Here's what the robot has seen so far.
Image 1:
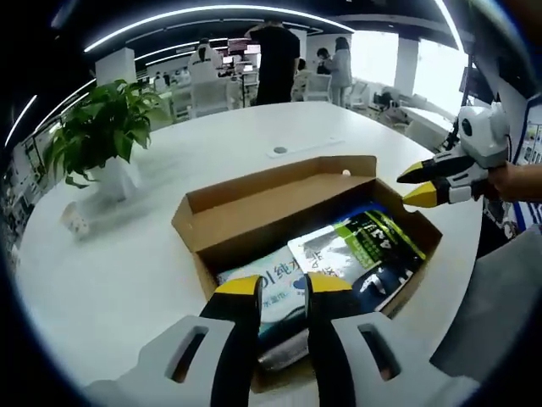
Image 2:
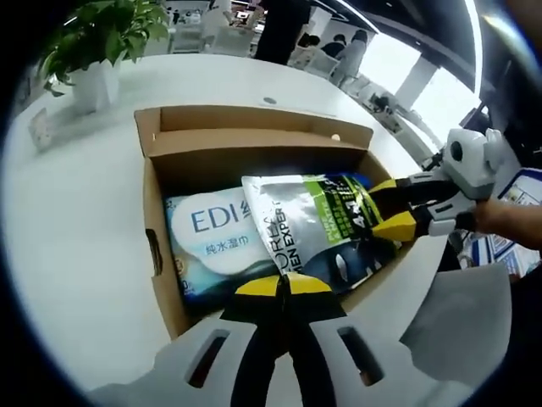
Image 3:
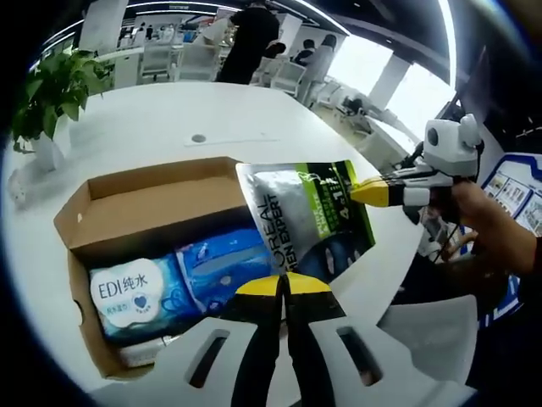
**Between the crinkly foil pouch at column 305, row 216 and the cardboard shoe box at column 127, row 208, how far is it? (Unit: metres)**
~0.268 meters

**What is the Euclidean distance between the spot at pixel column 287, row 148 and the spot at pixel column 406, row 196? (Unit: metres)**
My estimate is 0.436 meters.

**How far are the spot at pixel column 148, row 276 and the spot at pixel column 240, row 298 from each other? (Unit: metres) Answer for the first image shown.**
It's about 0.254 meters.

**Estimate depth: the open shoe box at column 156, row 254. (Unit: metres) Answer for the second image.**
Roughly 0.086 meters.

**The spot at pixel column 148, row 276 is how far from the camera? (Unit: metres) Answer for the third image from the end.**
Somewhere near 0.217 meters.

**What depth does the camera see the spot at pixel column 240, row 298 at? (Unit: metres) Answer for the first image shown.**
The spot at pixel column 240, row 298 sits about 0.080 meters away.

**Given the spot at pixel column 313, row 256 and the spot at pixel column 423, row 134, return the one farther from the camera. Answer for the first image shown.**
That's the spot at pixel column 423, row 134.

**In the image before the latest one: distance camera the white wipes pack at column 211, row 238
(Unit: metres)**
It's roughly 0.125 meters from the lens.

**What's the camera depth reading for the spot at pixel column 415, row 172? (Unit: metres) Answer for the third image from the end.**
0.206 meters.

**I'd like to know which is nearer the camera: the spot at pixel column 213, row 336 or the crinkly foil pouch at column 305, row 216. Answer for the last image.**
That's the spot at pixel column 213, row 336.

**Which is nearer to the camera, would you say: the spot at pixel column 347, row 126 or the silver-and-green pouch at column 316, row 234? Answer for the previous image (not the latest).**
It's the silver-and-green pouch at column 316, row 234.

